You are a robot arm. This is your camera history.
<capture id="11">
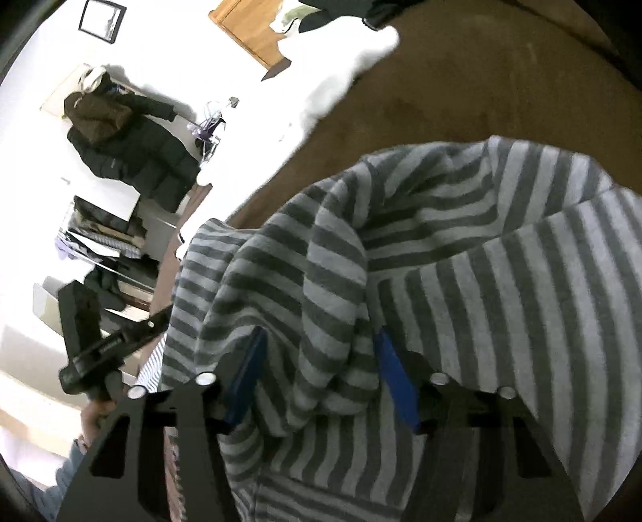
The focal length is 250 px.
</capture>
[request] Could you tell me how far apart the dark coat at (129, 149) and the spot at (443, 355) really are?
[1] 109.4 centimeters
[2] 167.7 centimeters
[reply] [2] 167.7 centimeters
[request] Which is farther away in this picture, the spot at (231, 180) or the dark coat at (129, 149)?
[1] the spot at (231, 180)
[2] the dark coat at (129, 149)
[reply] [2] the dark coat at (129, 149)
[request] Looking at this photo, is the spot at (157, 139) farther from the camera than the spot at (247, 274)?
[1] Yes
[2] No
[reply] [1] Yes
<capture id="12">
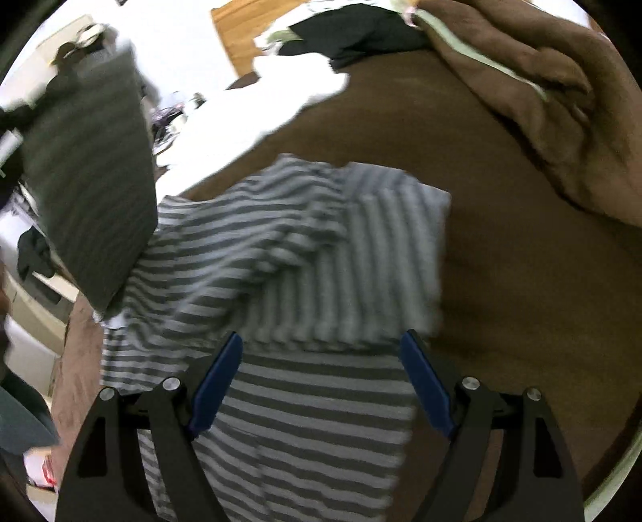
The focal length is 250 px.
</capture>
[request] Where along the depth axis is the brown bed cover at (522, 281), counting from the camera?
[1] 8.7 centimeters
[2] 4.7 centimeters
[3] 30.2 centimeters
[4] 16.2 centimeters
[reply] [4] 16.2 centimeters
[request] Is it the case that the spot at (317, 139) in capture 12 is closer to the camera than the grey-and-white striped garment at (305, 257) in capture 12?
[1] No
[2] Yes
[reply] [1] No
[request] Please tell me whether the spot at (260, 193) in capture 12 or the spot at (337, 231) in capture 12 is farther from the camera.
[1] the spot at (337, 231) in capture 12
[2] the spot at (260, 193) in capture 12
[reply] [2] the spot at (260, 193) in capture 12
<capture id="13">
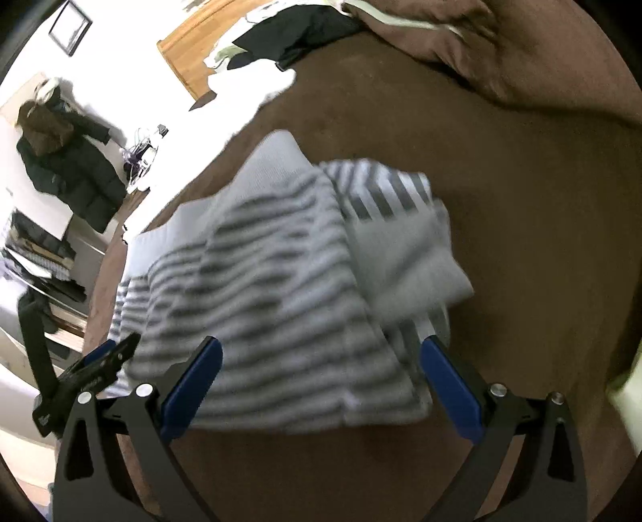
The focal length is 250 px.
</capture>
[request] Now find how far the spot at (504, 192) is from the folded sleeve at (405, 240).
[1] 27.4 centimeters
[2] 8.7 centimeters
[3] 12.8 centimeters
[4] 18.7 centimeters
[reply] [3] 12.8 centimeters
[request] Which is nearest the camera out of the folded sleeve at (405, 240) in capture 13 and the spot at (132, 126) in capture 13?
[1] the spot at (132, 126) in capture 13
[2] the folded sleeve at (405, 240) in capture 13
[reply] [2] the folded sleeve at (405, 240) in capture 13
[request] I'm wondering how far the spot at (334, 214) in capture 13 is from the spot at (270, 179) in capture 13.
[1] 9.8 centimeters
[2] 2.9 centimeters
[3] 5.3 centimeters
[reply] [1] 9.8 centimeters
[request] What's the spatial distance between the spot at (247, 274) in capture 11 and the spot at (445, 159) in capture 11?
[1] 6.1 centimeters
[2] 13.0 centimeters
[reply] [2] 13.0 centimeters
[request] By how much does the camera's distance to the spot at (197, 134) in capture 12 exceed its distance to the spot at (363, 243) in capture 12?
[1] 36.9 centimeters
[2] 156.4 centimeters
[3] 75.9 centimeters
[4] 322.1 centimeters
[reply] [1] 36.9 centimeters
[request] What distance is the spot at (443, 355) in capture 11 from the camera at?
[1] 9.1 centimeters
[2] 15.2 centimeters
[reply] [1] 9.1 centimeters
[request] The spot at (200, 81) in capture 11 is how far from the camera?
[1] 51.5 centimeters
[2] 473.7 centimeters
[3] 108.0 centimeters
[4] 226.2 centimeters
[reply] [3] 108.0 centimeters
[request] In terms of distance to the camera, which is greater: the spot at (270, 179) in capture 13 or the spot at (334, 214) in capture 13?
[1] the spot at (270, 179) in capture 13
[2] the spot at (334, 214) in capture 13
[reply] [1] the spot at (270, 179) in capture 13
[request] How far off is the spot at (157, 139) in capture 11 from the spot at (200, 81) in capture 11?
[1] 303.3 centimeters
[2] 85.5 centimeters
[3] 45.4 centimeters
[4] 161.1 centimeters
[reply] [3] 45.4 centimeters
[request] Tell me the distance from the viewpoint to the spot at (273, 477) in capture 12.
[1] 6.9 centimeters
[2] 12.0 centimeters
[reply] [2] 12.0 centimeters
